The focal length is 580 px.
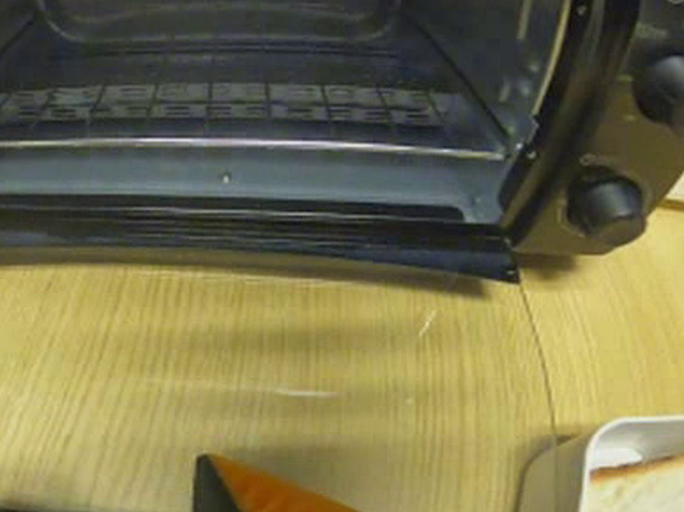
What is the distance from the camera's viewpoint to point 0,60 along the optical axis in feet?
0.927

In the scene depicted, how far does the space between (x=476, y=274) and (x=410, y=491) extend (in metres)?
0.103

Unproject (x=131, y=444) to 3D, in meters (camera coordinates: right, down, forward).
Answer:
(-0.076, 0.084, 0.200)

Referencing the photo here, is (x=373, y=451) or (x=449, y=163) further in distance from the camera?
(x=449, y=163)

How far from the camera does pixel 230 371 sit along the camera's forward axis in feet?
0.754

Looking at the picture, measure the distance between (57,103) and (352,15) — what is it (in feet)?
0.708

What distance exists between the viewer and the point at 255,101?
30.7 cm

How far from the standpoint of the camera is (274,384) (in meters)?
0.229

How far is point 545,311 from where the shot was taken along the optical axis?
10.72 inches

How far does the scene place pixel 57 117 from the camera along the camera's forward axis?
28.7 centimetres

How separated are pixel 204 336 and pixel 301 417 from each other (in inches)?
2.33

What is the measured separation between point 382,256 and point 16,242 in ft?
0.533

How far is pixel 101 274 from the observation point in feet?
0.843

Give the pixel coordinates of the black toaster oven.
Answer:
(654,145)

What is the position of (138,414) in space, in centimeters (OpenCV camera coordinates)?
(-7.6, 7.2, 21.0)

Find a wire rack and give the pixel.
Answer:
[221,106]

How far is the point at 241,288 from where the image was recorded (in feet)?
0.857

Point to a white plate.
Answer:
(598, 451)

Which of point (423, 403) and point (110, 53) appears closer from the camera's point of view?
point (423, 403)
